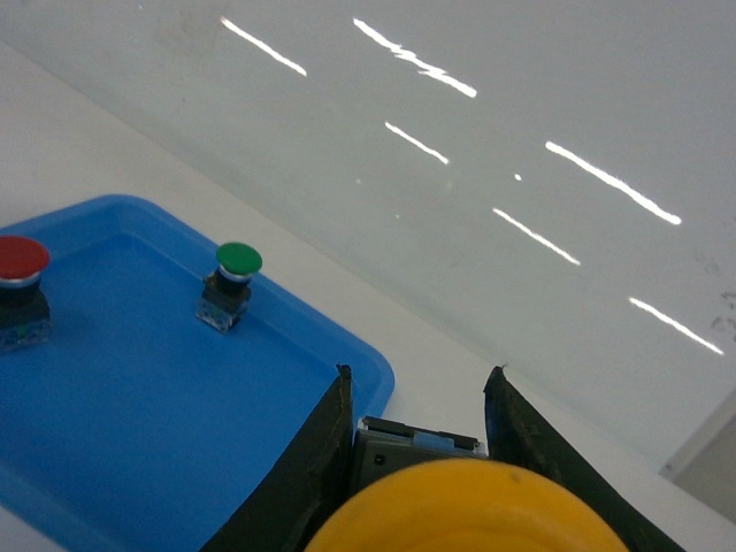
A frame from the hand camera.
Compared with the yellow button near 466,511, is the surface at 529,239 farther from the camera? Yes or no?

yes

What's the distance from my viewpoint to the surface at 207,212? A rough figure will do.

55 centimetres

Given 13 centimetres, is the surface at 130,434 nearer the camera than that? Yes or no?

no

